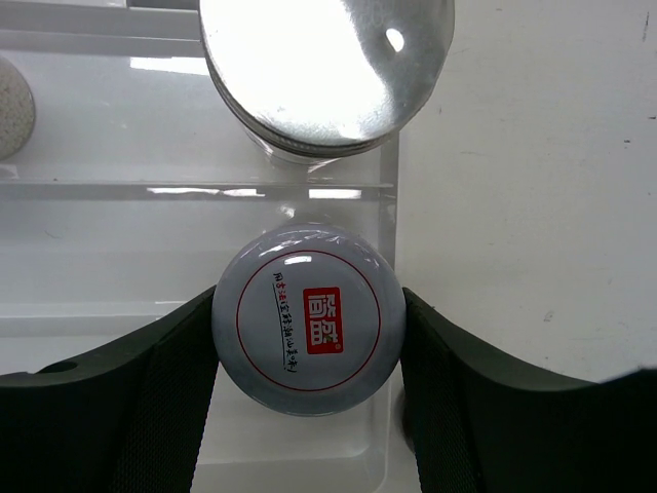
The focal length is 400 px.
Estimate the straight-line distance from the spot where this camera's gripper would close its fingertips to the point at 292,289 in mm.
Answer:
37

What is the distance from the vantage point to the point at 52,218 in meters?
0.228

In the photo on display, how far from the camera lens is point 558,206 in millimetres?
261

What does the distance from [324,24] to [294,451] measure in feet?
0.842

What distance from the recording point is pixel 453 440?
3.10 inches

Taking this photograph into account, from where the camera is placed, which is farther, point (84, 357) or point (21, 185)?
point (21, 185)

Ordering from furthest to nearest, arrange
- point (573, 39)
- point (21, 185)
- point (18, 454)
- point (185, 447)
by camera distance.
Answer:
point (573, 39), point (21, 185), point (185, 447), point (18, 454)

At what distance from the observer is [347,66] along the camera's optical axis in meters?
0.087

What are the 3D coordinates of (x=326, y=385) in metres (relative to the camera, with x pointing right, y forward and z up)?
(-0.001, 0.119, -0.039)

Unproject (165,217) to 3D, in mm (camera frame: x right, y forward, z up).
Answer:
(-95, 234, 21)

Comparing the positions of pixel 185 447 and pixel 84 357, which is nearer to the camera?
pixel 84 357

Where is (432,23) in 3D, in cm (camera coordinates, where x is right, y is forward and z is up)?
(2.3, 8.7, 5.0)

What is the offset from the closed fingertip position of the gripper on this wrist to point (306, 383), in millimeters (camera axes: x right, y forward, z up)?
(0, -31, -22)

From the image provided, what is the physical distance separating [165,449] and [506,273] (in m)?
0.232

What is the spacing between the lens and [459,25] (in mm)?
238

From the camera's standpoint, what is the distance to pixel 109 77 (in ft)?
0.720

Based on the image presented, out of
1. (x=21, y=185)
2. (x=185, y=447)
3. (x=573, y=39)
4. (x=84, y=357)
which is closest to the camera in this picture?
(x=84, y=357)

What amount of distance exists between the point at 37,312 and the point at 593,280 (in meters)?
0.355

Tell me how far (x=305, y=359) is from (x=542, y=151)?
0.722 feet

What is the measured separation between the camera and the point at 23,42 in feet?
0.693

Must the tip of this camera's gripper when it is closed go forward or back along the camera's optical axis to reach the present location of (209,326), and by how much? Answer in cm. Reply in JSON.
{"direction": "back", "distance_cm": 2.2}

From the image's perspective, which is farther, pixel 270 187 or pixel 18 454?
pixel 270 187

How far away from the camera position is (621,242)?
0.269m

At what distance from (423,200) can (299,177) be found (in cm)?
7.9

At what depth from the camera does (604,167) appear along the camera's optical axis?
26.0cm

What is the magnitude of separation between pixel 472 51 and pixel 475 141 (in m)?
0.053

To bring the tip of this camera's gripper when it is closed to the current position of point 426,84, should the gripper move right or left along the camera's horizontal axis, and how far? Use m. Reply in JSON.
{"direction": "right", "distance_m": 0.029}
